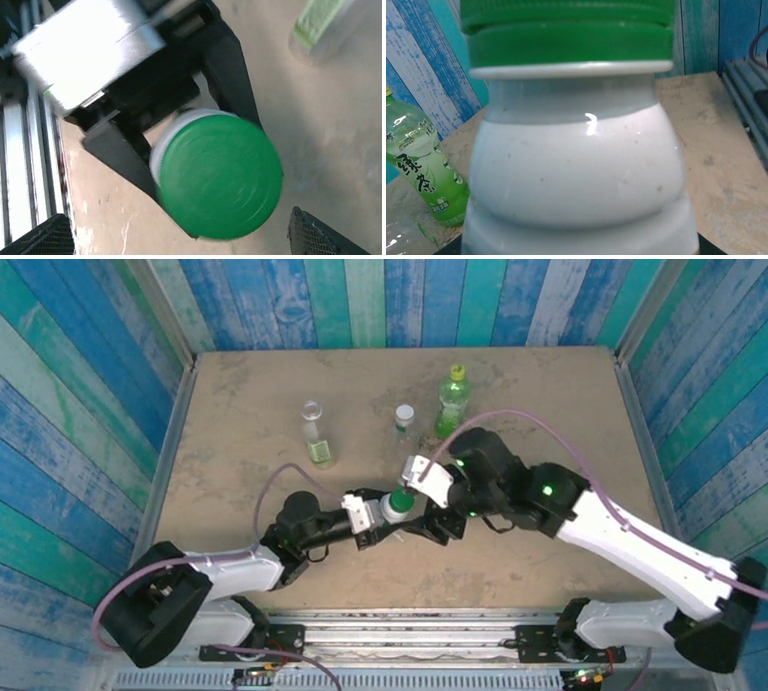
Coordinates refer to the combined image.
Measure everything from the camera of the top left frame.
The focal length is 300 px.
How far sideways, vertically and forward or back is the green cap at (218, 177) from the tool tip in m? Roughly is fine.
0.01 m to the right / 0.02 m up / 0.00 m forward.
